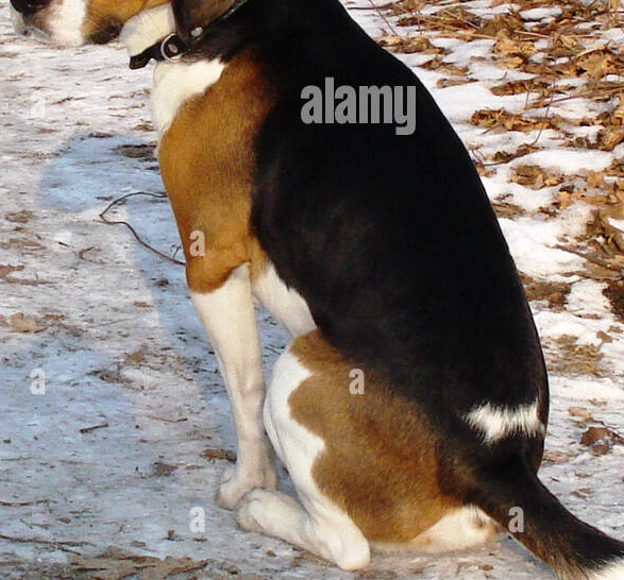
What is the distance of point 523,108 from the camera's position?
575cm

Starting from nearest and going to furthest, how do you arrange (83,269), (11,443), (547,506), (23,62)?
(547,506) → (11,443) → (83,269) → (23,62)

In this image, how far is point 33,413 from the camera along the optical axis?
12.3ft

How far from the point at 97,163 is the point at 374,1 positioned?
228cm

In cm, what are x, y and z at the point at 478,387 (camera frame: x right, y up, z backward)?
(38, -22, -303)

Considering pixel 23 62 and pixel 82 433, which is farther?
pixel 23 62

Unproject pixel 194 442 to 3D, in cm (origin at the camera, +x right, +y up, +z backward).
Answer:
(-33, -42, -375)

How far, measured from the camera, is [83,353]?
4118mm

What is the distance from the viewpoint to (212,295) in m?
3.35

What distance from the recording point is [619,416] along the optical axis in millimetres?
4006

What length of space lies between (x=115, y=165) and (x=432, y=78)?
1607mm

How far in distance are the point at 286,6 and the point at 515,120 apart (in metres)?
2.49

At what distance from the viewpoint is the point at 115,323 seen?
170 inches

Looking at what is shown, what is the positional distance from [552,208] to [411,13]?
224 cm

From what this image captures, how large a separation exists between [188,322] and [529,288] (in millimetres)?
1215

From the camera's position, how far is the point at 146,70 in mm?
6340

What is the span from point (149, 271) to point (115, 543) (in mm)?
1588

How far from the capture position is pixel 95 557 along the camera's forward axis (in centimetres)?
315

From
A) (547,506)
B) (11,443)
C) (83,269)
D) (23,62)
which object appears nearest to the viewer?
(547,506)

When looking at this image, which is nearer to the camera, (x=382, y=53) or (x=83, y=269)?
(x=382, y=53)

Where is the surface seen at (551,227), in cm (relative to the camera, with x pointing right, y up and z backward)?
(90, 23, -497)

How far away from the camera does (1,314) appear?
167 inches

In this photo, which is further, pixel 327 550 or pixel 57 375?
pixel 57 375
